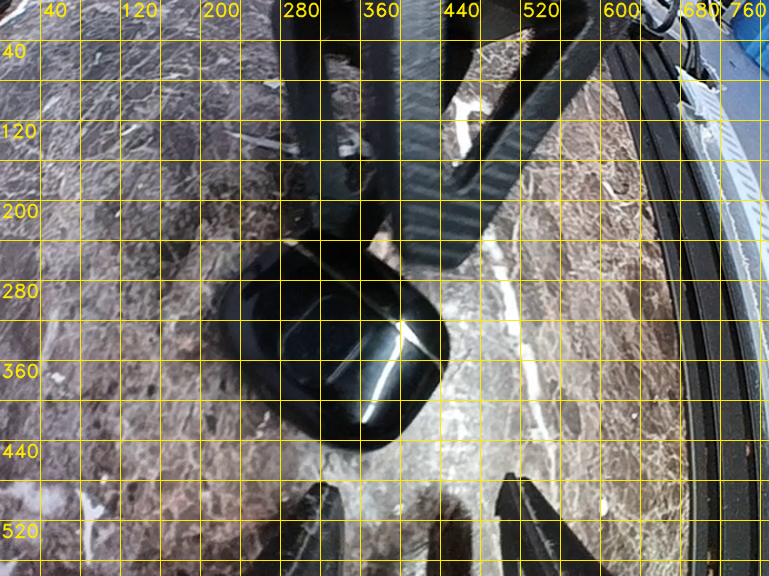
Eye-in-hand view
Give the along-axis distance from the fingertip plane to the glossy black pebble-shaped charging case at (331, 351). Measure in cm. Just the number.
1.4
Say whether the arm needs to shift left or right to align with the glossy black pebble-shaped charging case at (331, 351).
left
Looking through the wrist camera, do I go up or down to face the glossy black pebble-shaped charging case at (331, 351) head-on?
up
